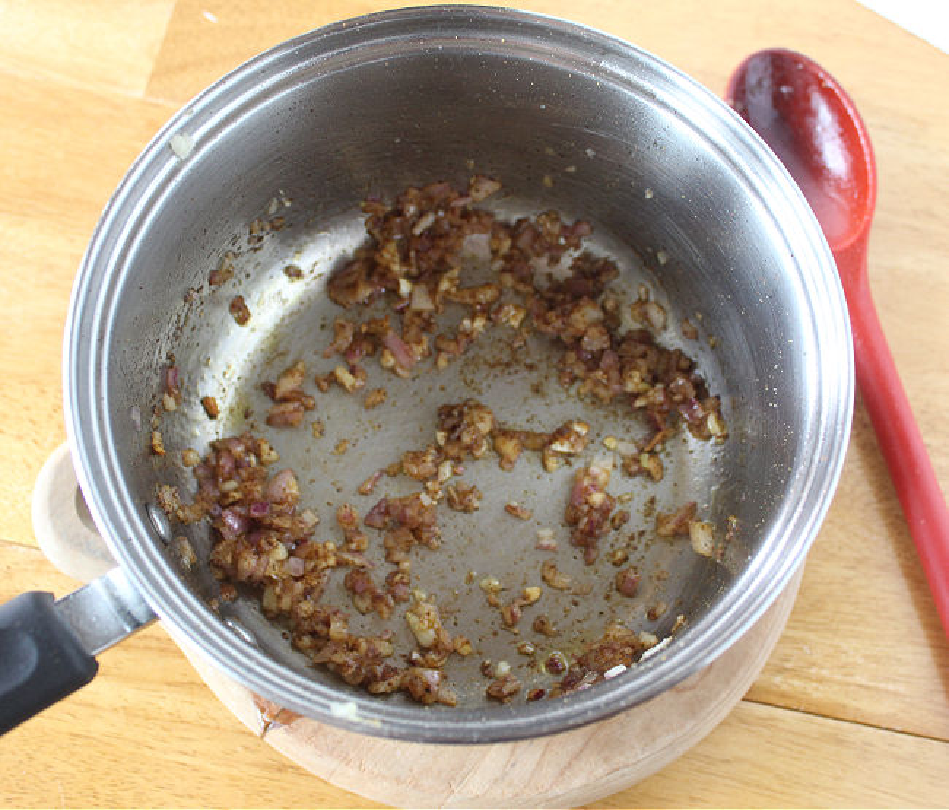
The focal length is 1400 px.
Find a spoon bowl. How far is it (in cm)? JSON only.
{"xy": [812, 137], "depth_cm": 49.2}
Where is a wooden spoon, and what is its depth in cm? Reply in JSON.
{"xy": [844, 224], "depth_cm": 48.2}
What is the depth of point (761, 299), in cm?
45.1
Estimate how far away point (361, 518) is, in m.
0.48
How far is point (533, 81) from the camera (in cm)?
45.5
